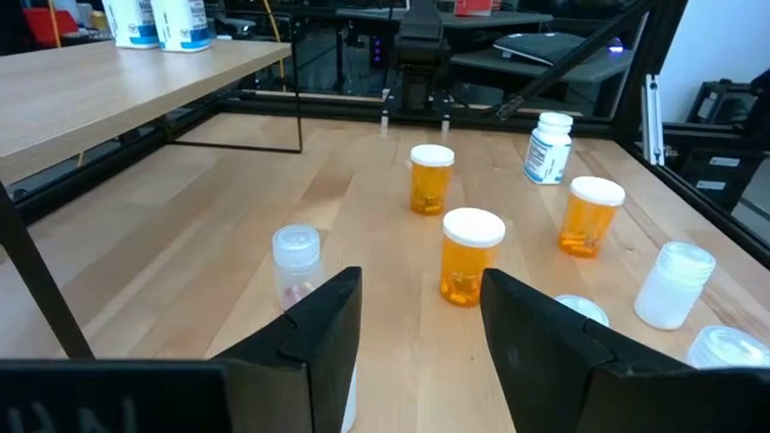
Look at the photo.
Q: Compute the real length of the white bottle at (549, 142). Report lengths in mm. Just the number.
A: 90
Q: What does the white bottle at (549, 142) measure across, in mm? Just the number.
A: 50
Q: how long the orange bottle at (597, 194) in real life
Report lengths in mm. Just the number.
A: 75
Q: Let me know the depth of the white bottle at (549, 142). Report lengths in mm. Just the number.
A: 485
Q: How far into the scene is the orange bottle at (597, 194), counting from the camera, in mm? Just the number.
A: 344
